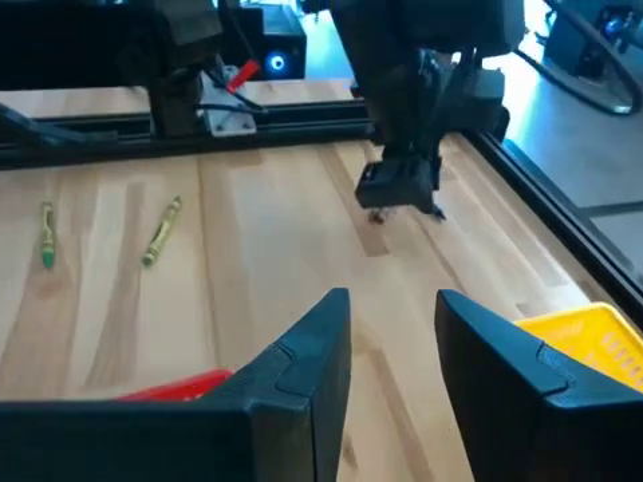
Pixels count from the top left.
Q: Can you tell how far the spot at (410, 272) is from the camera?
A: Approximately 39.5 cm
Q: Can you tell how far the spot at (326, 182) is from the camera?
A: Approximately 49.1 cm
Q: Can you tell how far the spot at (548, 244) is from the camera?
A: Approximately 42.9 cm
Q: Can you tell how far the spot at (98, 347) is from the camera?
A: Approximately 33.0 cm
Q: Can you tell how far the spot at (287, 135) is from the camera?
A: Approximately 53.7 cm
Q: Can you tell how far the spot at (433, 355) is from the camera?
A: Approximately 33.3 cm
